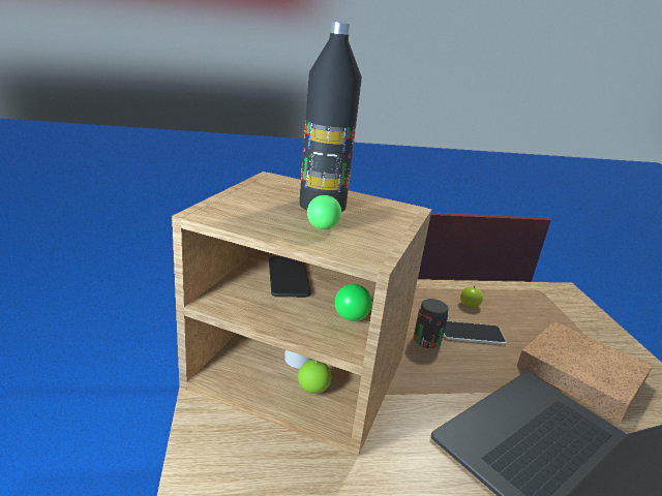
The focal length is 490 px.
(1) What is the distance between the laptop located at x=550, y=445 and the jar located at x=430, y=323, measured point to point? [mm] Roughly is fine. Tell me briefly.
Solution: It comes to 337 mm.
(2) Now find how far the box located at x=585, y=369 is from the bottle located at x=330, y=120. [mm] Roughly is fine. Tell me briefly.
Solution: Around 771 mm, point to point.
(3) From where the camera is, is the laptop located at x=550, y=445 the more distant one compared to the jar located at x=430, y=323? (Y/N)
Solution: N
(4) Distance of the bottle located at x=330, y=120 from the lens? [mm] Roughly is fine. Tell me briefly.
Solution: That's 807 mm.
(5) Depth estimate for the spot at x=519, y=417, please. [mm] Roughly is fine. Tell me briefly.
Solution: The depth is 957 mm.
(6) In the actual world, the spot at x=519, y=417 is how far from the spot at x=364, y=344? [mm] Roughly is fine. Tell me briefly.
Solution: It's about 377 mm.
